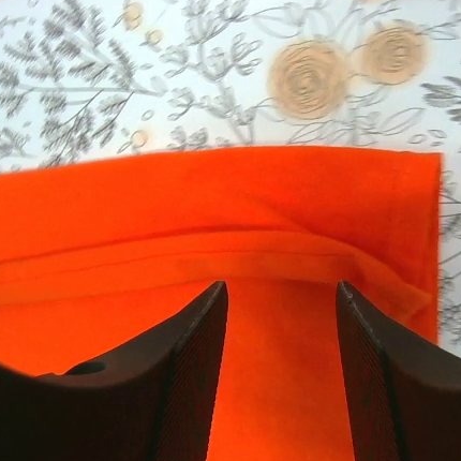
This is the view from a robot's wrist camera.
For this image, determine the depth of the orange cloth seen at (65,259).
Approx. 23.4 cm.
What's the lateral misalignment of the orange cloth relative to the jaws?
12.1 cm left.
